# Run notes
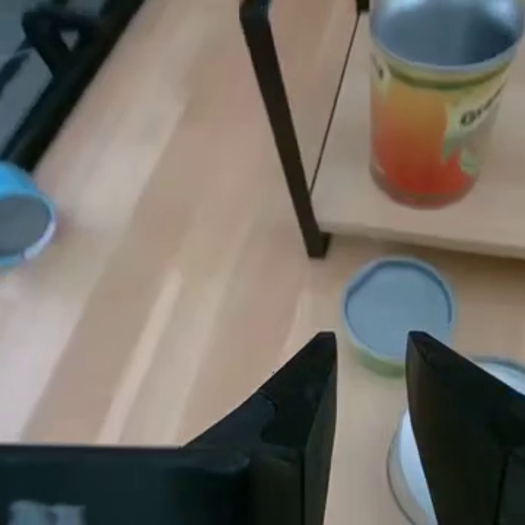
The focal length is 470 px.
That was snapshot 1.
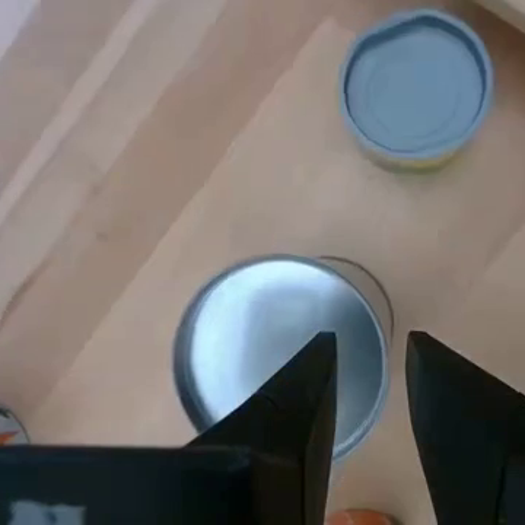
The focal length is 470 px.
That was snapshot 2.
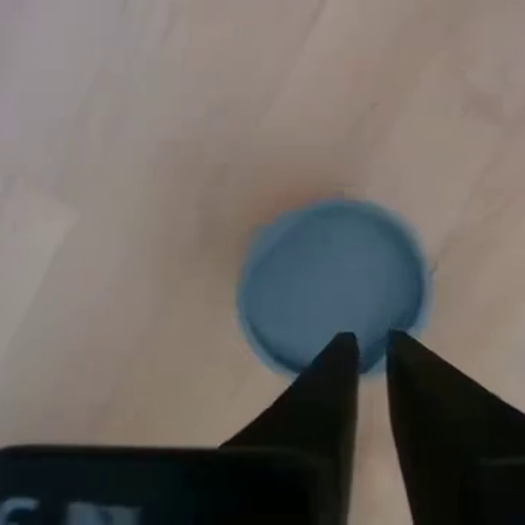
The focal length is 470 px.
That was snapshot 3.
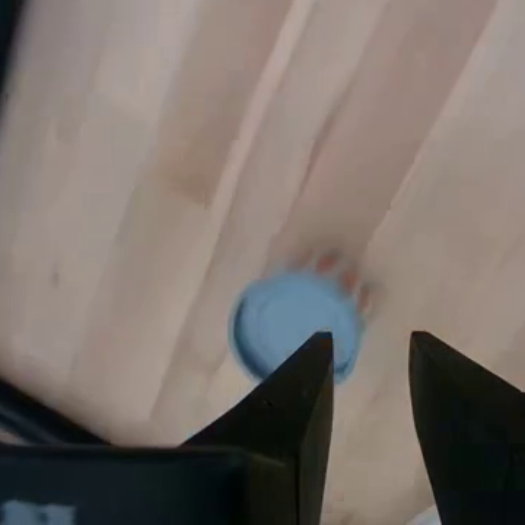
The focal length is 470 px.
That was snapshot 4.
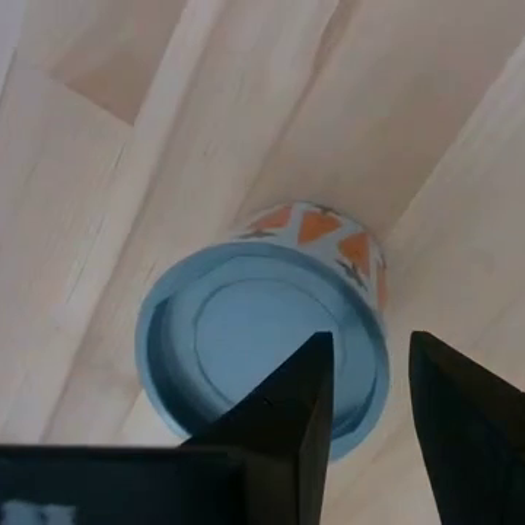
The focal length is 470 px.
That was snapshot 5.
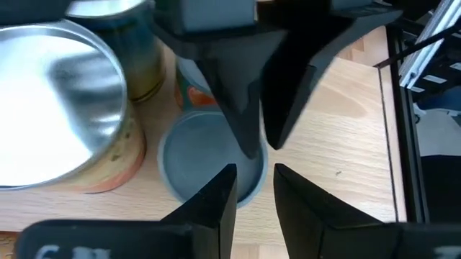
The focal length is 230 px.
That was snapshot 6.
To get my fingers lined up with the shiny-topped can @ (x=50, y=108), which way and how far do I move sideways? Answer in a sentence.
To line the gripper up with the shiny-topped can @ (x=50, y=108), it needs to move 7.7 cm to the left.
